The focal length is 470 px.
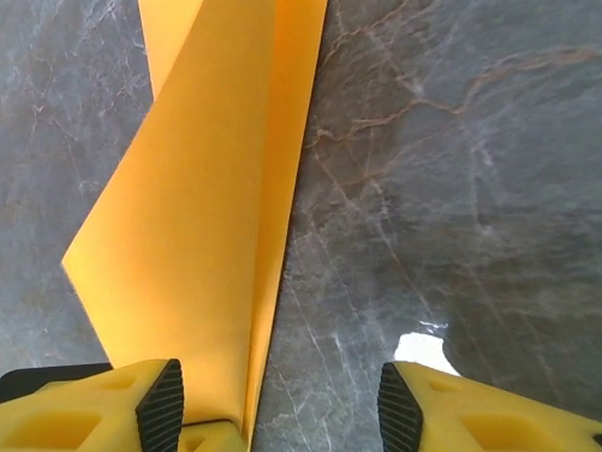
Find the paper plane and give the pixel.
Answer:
(203, 232)

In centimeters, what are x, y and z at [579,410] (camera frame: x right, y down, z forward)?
(4.9, 3.3, 8.6)

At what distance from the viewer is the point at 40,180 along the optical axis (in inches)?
8.97

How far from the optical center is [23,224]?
0.255 m

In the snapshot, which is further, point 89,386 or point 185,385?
point 185,385

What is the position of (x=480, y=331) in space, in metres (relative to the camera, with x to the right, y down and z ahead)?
(0.035, 0.021, 0.095)

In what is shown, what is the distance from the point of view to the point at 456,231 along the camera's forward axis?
9.5 cm

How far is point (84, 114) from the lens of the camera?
186 millimetres

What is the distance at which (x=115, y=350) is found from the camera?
0.389ft

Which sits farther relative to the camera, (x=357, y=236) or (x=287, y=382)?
(x=287, y=382)

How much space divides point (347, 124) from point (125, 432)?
74 mm

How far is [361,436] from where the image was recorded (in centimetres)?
12.1

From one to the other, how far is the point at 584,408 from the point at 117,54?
167 mm

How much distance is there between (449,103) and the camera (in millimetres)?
90

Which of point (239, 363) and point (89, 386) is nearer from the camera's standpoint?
point (89, 386)

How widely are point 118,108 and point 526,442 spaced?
0.158m

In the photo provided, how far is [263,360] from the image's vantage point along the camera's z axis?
0.455 feet

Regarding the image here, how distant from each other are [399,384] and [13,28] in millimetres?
242
